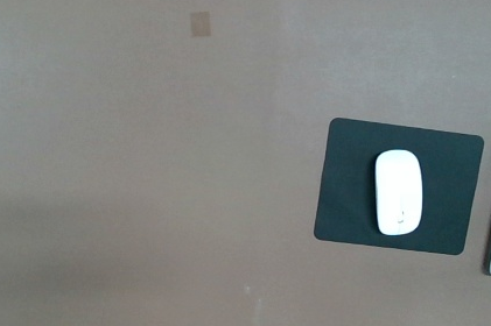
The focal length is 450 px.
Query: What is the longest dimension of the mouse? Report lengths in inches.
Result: 4.3
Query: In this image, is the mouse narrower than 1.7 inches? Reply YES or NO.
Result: NO
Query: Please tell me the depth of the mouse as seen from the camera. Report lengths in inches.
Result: 22.6
